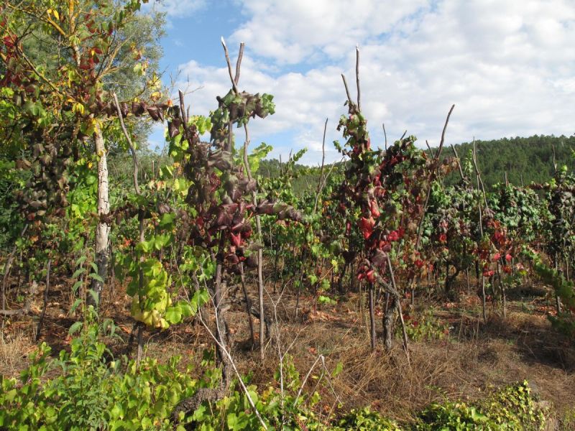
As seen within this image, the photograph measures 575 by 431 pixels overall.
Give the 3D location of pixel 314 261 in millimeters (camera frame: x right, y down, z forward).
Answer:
(427, 723, 6992)

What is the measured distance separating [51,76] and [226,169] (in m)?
4.79

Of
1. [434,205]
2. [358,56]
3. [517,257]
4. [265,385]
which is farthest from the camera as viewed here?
[517,257]

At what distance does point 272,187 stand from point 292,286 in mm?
1805

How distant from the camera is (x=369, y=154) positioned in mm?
3771

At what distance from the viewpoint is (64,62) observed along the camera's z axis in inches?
199

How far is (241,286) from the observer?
5242 millimetres

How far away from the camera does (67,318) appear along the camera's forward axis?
16.9 feet

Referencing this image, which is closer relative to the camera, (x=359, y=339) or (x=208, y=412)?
(x=208, y=412)

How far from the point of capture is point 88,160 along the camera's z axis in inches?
188

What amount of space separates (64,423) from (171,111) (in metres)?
1.99

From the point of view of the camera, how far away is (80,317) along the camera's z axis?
16.8 feet

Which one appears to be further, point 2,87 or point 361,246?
point 361,246

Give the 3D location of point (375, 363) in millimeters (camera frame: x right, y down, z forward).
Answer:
(738, 1244, 3701)

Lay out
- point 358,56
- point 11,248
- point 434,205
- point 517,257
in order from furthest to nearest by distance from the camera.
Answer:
point 517,257, point 434,205, point 11,248, point 358,56

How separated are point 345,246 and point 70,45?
411 cm

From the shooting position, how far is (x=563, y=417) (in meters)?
3.29

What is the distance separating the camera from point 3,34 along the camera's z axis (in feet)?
13.8

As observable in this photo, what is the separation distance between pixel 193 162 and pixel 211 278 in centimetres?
98

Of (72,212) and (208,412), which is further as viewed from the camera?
(72,212)

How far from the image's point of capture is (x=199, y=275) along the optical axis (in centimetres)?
330

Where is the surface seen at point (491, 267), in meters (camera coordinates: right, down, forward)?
(2.64, 0.67, 5.71)

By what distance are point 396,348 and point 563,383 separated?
56.8 inches
